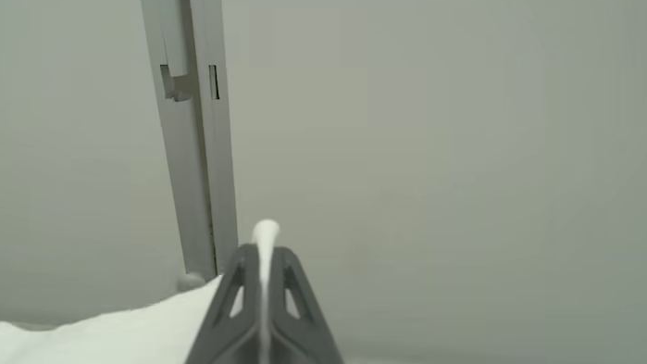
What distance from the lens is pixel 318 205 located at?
20.42 inches

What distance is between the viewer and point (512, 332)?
0.566 m

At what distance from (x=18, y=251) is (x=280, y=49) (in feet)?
1.424

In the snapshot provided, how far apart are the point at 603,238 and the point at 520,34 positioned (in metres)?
0.238

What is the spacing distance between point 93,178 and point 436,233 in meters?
0.403

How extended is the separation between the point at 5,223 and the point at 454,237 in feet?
1.812

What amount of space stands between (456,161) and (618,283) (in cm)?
23.2

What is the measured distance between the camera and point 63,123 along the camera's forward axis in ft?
1.601

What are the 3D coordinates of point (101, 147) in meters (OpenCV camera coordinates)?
(-0.256, -0.041, 0.502)

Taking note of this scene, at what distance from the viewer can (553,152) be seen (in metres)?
0.496

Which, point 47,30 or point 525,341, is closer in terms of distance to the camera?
point 47,30

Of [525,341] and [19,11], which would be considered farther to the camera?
[525,341]

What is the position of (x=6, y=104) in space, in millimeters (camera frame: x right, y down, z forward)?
(-359, -91, 476)

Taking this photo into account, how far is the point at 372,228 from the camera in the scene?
0.529m

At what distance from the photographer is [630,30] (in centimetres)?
44.6

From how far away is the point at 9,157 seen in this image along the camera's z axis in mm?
500

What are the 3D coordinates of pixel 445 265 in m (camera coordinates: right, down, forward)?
(0.137, 0.096, 0.543)

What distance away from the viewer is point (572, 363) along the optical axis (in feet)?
1.873

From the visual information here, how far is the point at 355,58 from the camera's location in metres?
0.458

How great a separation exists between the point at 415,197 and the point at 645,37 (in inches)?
9.40

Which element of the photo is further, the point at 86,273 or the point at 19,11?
the point at 86,273
